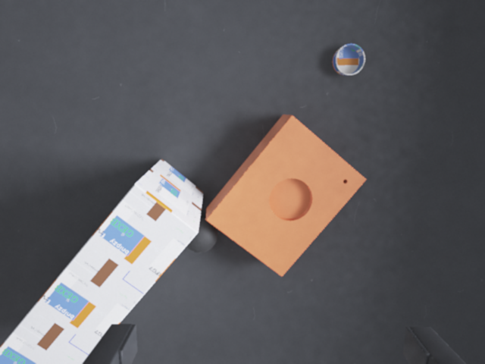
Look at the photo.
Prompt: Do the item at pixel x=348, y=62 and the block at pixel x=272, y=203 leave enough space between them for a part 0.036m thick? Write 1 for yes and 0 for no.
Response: 1

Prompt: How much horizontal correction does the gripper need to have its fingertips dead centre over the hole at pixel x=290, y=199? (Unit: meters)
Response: 0.059

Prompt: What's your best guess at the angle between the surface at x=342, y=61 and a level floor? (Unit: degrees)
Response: 0

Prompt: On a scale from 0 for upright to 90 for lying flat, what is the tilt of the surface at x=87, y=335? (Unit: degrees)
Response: 90

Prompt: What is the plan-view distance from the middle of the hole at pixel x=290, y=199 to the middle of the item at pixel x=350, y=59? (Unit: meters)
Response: 0.161

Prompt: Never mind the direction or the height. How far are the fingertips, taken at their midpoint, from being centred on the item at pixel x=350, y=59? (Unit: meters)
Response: 0.191

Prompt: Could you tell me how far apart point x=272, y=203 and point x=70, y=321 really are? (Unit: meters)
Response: 0.216

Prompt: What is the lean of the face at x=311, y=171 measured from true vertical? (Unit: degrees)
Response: 90

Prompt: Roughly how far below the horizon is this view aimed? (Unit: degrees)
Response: 78

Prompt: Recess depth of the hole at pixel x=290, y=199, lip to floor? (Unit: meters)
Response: 0.008

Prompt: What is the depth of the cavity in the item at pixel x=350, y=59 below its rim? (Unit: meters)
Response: 0.011

